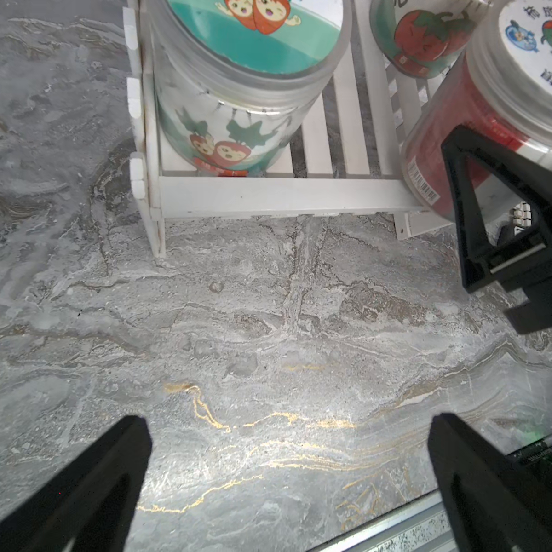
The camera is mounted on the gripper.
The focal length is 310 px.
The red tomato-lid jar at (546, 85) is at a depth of 14 cm.
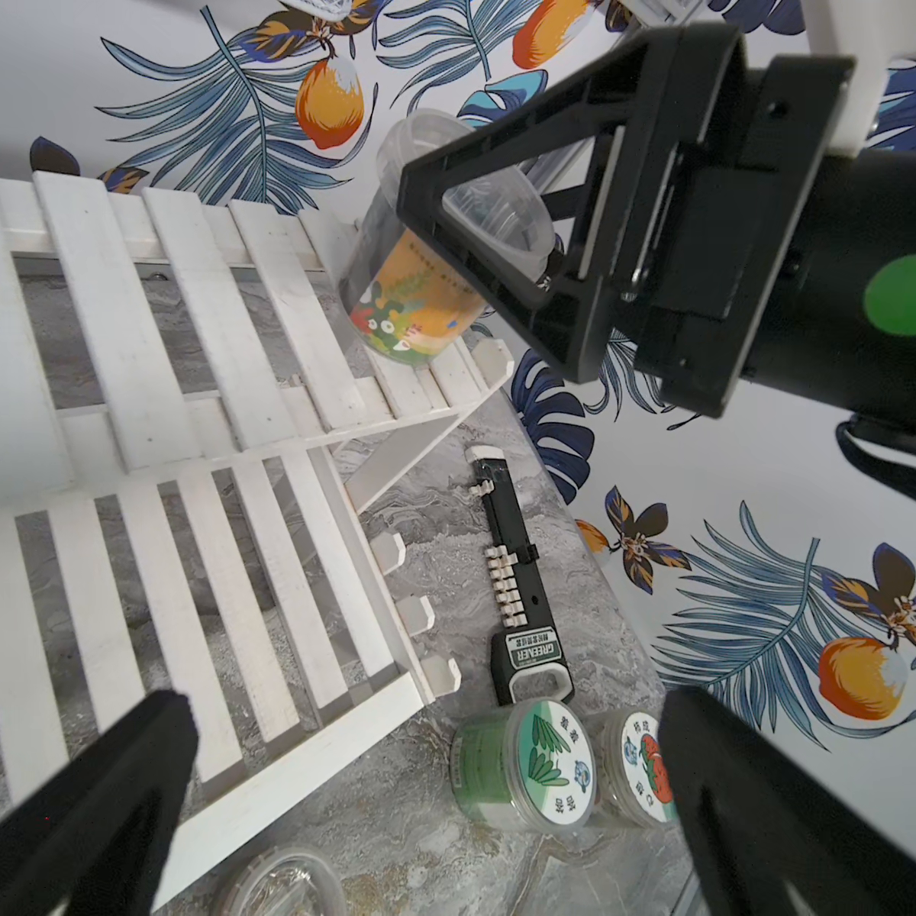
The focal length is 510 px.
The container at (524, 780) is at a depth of 37 cm.
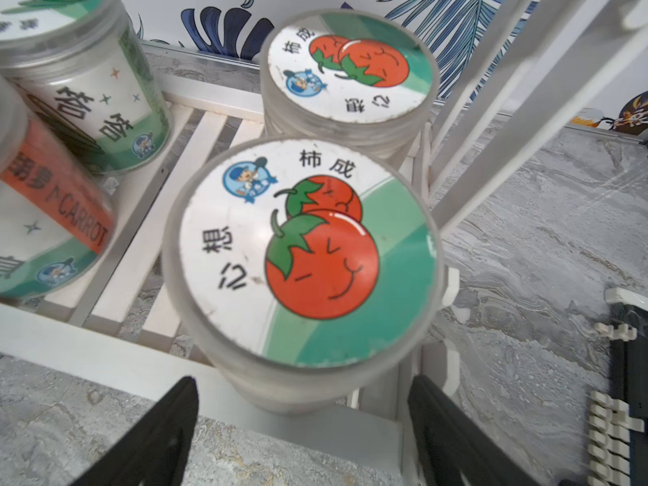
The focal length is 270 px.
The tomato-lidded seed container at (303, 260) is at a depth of 8 cm.
